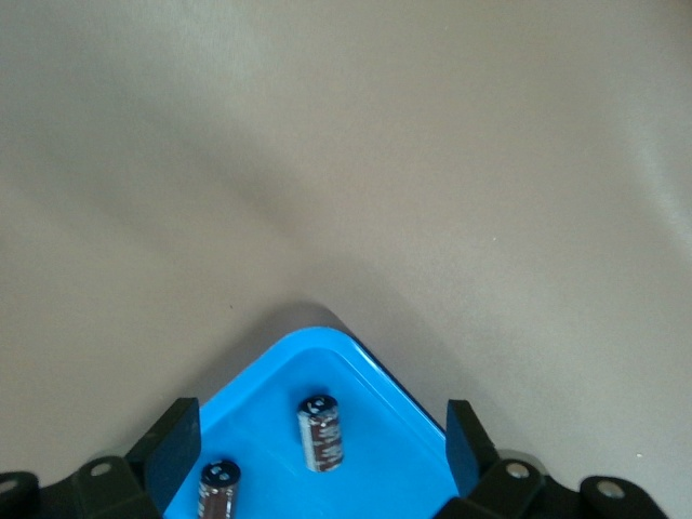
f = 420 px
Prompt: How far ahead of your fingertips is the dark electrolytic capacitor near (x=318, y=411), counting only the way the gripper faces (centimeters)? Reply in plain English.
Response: The along-axis distance from the fingertips to the dark electrolytic capacitor near (x=318, y=411) works out to 13.1 cm.

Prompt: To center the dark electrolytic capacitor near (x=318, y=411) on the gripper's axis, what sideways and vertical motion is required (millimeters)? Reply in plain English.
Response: To line the gripper up with the dark electrolytic capacitor near (x=318, y=411) in its own frame, it should move 12 mm left and 55 mm down.

